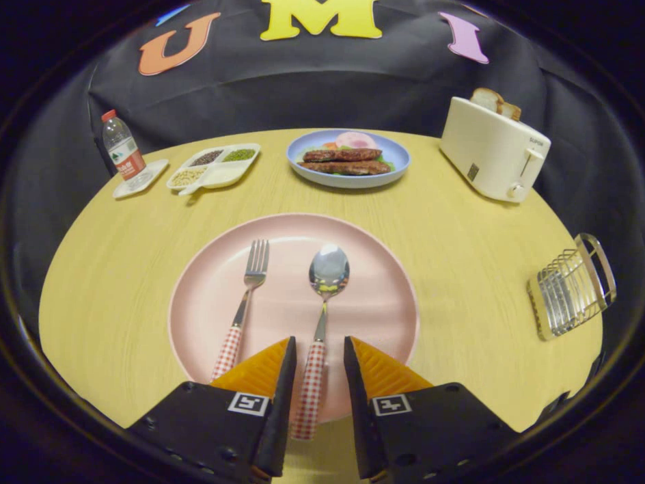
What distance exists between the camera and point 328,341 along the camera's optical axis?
0.155m

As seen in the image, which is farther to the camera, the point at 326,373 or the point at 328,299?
the point at 328,299

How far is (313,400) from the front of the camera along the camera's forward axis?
0.355ft

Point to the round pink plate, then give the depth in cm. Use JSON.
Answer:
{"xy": [378, 302], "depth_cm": 17.8}

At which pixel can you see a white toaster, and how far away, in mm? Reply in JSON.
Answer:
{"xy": [494, 156], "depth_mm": 239}

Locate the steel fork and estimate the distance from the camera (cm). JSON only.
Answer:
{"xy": [251, 283], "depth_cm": 19.2}

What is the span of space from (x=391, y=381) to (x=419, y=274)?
144mm

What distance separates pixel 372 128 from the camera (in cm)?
59.1

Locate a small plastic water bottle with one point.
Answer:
(121, 152)

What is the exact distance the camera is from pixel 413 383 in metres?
0.078

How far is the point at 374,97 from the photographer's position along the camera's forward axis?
50.3 centimetres

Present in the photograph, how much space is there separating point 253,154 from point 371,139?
237 mm

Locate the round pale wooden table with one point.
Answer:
[125, 282]

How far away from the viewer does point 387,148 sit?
38.2cm

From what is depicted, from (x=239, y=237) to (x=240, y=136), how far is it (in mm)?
449

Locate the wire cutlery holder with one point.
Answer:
[568, 289]

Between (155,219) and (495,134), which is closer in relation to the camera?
(495,134)

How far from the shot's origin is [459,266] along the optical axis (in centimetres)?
20.9

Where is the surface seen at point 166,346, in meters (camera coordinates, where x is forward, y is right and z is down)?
(0.145, -0.150, 0.112)

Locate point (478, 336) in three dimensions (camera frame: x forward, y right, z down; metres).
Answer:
(0.147, 0.144, 0.100)

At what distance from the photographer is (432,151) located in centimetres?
43.9

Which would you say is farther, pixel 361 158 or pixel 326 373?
pixel 361 158

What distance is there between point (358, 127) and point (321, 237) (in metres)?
0.552
